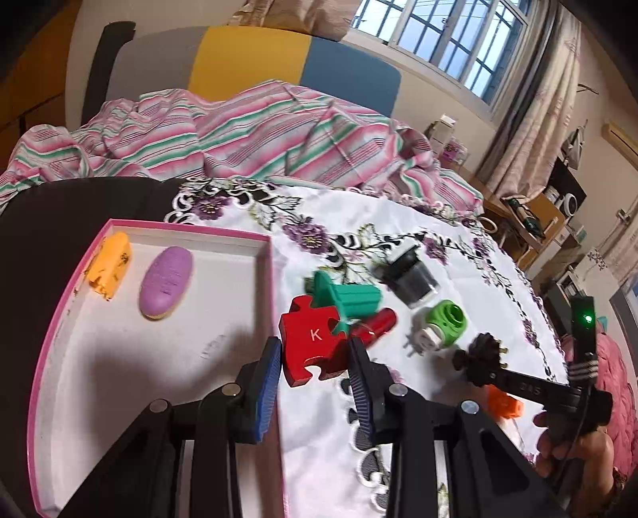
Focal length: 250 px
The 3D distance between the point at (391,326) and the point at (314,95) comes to 675 millimeters.
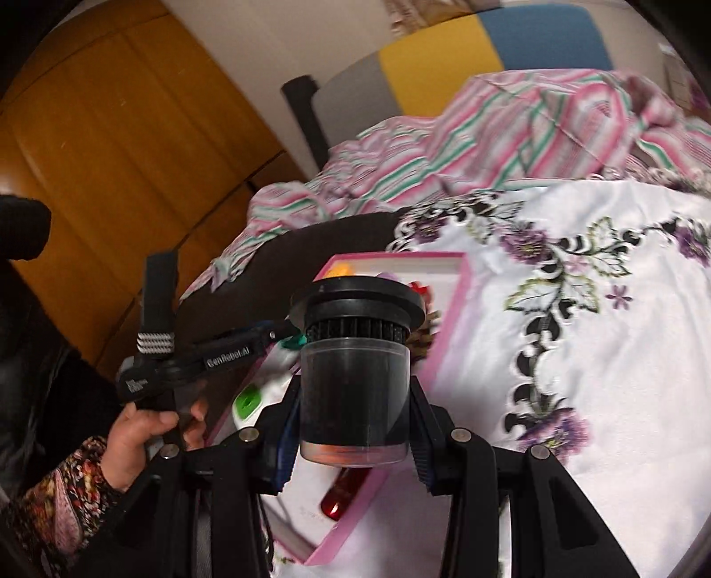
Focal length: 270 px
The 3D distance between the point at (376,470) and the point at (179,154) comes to 1412 millimeters.
